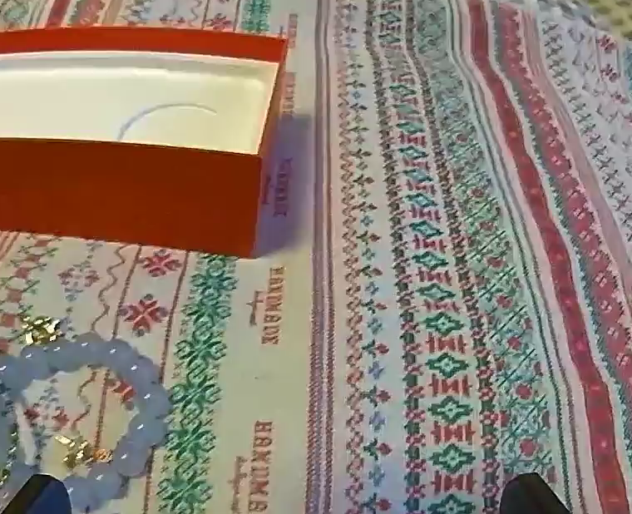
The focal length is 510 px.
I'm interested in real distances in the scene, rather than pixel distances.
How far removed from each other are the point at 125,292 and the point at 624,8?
0.680 metres

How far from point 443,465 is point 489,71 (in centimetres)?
29.1

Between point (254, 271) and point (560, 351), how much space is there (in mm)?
142

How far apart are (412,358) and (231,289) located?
81 millimetres

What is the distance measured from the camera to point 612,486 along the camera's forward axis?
0.560 feet

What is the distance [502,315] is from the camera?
8.65 inches

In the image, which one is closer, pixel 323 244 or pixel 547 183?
pixel 323 244

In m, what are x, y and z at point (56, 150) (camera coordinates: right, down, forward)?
(-0.101, -0.045, 0.181)

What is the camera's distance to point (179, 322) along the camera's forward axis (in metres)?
0.199

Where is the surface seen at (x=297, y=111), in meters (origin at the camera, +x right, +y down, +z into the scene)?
(-0.010, -0.087, 0.295)

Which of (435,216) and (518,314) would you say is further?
(435,216)

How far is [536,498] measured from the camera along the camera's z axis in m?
0.084

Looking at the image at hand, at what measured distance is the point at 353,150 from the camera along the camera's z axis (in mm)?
277

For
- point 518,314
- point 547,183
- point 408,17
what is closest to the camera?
point 518,314

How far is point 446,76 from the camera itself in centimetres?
33.3

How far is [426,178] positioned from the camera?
27.1 cm

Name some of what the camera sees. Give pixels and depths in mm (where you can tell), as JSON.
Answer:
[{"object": "red box", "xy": [83, 176], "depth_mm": 192}, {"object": "blue bead bracelet", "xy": [72, 412]}]

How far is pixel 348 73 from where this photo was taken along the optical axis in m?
0.318
